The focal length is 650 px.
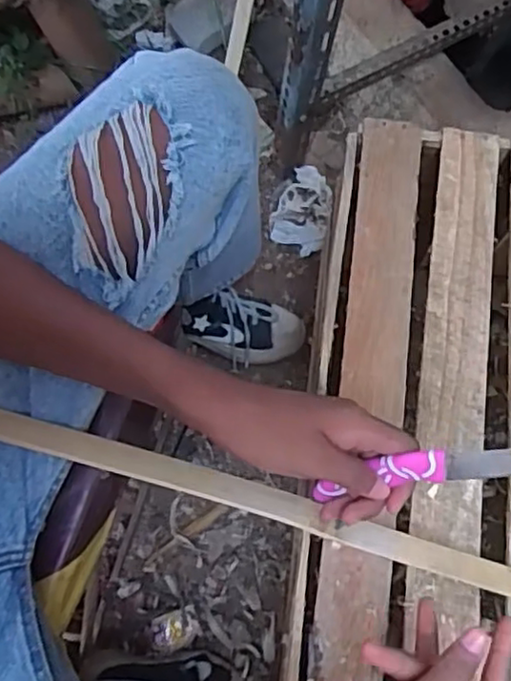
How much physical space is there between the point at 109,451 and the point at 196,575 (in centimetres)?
43.0

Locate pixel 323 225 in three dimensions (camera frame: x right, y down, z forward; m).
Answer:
(0.103, -0.173, 0.962)

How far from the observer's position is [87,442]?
496mm

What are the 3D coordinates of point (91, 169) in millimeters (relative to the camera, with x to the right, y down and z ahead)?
(-106, -113, 432)

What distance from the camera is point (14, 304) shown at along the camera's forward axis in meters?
0.41

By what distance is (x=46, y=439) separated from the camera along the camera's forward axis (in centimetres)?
49.2

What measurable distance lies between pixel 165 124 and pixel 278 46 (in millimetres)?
667

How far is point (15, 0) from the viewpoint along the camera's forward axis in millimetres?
782

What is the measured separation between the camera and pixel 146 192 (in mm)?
433

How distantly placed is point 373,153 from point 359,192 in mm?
43

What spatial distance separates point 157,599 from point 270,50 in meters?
0.80

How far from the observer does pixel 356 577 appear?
1.802 feet

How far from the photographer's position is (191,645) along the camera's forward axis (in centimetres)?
83.2

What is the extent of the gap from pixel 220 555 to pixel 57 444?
436 mm

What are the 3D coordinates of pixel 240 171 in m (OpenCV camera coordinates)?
(-0.009, -0.120, 0.458)

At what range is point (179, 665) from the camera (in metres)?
0.78

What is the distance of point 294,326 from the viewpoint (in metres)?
0.90
